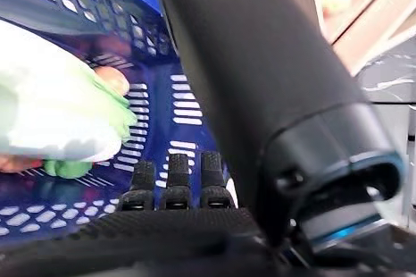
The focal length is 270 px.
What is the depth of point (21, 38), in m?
0.36
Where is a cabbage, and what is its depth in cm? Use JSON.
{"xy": [22, 100], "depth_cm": 35.8}
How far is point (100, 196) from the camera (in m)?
0.40
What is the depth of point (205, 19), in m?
0.07
